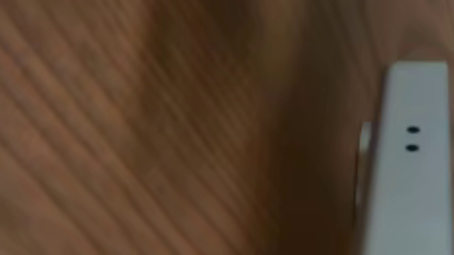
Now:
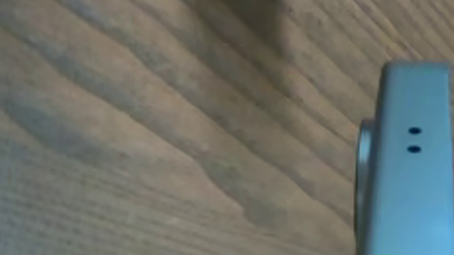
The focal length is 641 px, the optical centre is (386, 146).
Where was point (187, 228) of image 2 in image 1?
out of view
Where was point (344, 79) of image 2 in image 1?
[110, 109]
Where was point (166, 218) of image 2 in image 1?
out of view
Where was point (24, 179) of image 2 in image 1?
out of view
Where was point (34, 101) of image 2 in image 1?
out of view
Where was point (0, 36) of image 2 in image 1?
out of view
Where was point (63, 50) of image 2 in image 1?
out of view
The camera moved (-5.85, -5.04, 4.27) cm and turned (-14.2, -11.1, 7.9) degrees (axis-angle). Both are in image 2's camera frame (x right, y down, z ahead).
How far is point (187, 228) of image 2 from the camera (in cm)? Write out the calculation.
Same point in image 1: out of view, so can't triangulate
Depth by eye ≈ 23.1 cm
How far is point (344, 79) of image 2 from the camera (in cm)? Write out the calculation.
Same point in image 1: (110, 109)
Lens distortion: small
With the camera's turn undone = (110, 109) rotated by (14.2, 11.1, -7.9) degrees = (227, -19)
Disparity in x = 227 - 344 = -117 px
Pixels from centre = 227 - 386 = -159 px
Depth = (focal length × move right - pixels from centre × move ahead) / disparity = (641 × (-5.85) - (-159) × 4.27) / (-117) = (-3749.85 - (-678.93)) / (-117) = -3070.92 / (-117) = 26.2 cm
